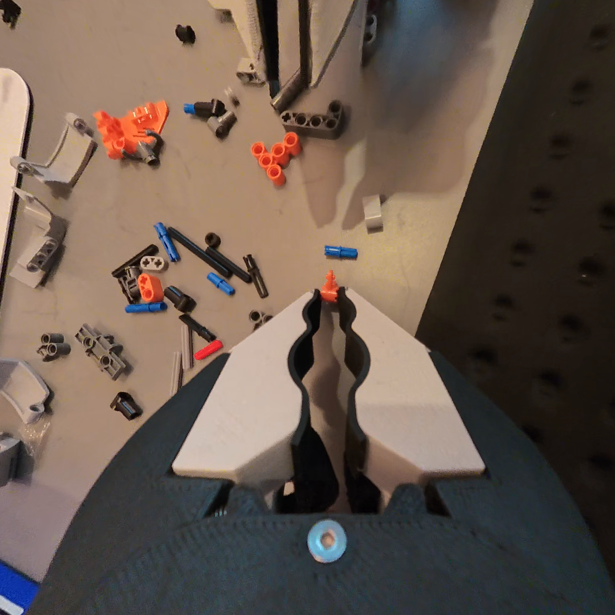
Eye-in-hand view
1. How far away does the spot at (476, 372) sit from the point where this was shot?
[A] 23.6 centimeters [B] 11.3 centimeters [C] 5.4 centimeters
B
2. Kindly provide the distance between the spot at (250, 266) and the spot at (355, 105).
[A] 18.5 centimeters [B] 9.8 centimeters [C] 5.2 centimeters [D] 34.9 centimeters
B
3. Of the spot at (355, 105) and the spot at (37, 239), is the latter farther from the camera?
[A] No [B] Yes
B
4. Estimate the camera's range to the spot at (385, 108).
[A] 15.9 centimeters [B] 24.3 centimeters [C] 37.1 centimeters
A
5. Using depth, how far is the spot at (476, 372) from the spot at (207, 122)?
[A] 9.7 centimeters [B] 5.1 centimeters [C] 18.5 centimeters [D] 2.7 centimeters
C
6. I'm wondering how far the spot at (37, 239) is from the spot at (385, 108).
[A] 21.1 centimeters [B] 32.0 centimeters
A
